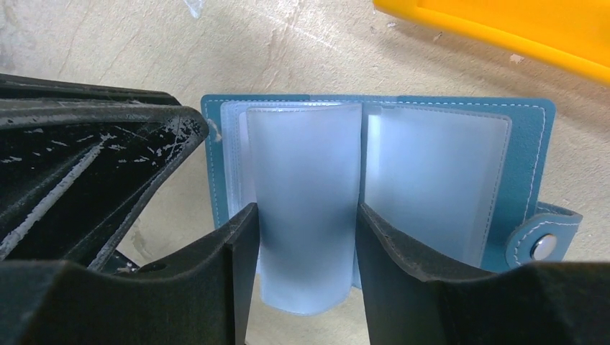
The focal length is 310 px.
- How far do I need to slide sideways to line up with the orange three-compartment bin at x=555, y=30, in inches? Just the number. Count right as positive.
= +2.9
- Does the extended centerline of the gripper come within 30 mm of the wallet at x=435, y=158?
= No.
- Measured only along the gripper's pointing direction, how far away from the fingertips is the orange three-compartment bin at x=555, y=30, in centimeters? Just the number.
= 1.0
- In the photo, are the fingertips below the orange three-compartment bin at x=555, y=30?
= Yes.
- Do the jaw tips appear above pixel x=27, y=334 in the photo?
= Yes.
